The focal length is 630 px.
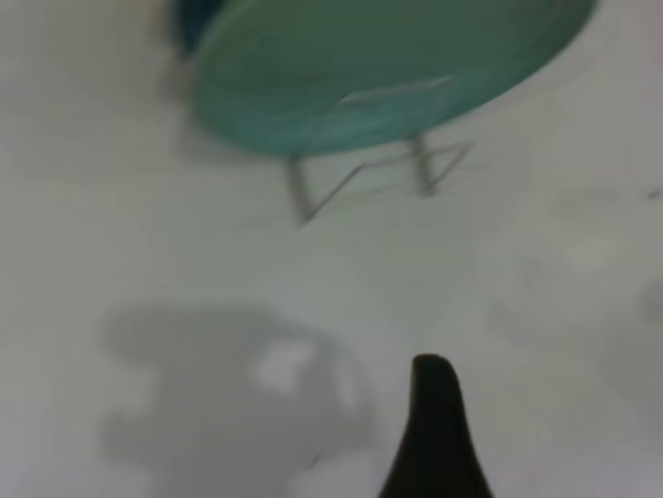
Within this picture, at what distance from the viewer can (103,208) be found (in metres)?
0.385

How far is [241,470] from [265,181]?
0.579 feet

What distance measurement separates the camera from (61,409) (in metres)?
0.365

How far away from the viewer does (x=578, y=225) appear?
432mm

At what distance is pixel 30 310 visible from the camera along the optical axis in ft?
1.214

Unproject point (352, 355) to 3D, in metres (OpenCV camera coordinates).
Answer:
(0.009, 0.062, 0.396)

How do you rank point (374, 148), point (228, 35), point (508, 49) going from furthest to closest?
point (374, 148)
point (508, 49)
point (228, 35)

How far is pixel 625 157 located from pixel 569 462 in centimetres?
21.0

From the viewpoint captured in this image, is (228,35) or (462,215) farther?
(462,215)

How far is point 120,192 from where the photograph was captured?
0.388m

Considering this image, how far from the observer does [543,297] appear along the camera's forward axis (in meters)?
0.422

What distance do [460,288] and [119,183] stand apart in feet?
0.734

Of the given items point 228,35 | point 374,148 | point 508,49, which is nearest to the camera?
point 228,35

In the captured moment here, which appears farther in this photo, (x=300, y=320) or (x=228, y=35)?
(x=300, y=320)

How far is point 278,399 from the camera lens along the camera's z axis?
38.5 centimetres

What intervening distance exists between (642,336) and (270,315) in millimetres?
248

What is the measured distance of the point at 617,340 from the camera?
1.395ft

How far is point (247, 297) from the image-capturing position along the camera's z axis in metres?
0.391

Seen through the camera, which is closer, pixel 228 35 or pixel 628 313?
pixel 228 35

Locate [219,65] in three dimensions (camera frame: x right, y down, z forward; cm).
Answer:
(-5.6, -9.0, 30.1)

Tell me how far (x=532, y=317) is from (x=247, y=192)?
0.666 ft

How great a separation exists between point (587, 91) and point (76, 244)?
353 mm

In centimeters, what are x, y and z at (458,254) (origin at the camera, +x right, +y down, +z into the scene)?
(7.9, -0.1, 41.6)
